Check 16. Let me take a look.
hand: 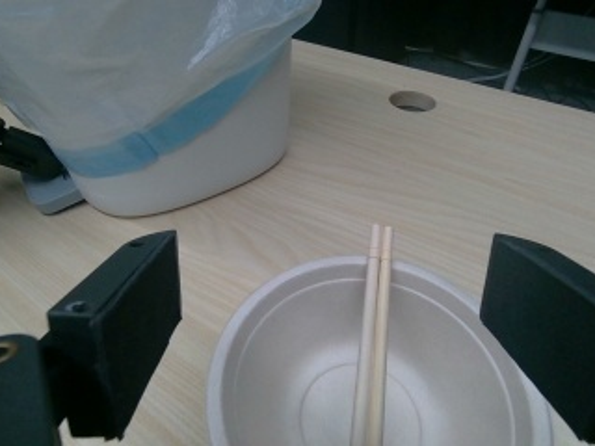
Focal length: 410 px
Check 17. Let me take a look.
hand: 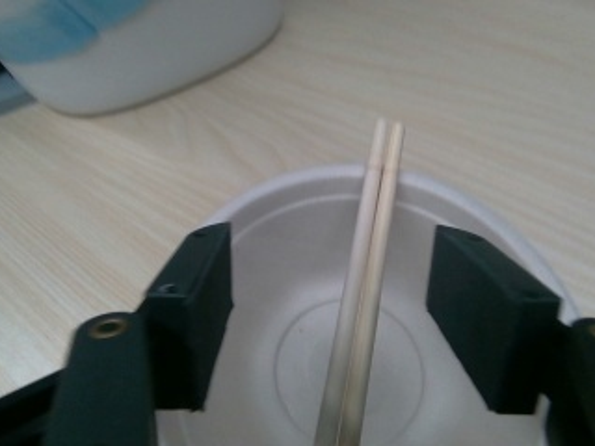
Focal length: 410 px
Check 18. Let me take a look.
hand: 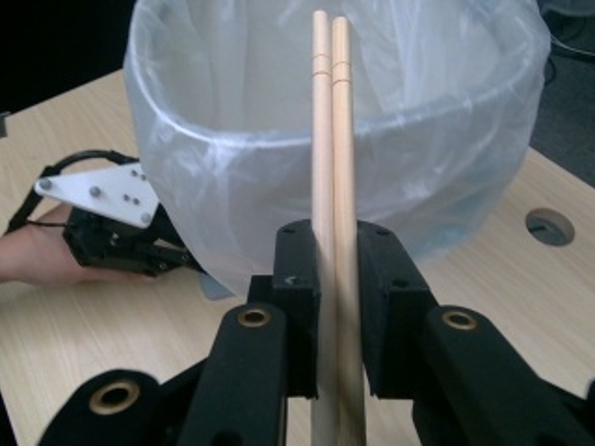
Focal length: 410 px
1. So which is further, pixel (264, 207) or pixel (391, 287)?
pixel (264, 207)
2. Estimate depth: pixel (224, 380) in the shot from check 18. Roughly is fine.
about 6 centimetres
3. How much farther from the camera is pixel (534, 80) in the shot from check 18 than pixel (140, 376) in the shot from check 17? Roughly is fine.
14 centimetres
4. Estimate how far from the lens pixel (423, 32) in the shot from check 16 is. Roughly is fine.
about 211 centimetres
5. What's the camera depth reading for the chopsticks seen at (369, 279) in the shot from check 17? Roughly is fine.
about 12 centimetres
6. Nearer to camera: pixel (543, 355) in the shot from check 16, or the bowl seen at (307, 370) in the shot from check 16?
pixel (543, 355) in the shot from check 16
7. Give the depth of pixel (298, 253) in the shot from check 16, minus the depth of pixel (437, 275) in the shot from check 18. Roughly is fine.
-13 centimetres
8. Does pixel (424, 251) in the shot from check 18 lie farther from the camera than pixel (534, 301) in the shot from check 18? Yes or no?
no
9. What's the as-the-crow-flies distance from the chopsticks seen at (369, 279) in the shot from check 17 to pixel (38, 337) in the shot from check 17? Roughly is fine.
about 14 centimetres
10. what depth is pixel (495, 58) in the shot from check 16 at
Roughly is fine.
about 199 centimetres
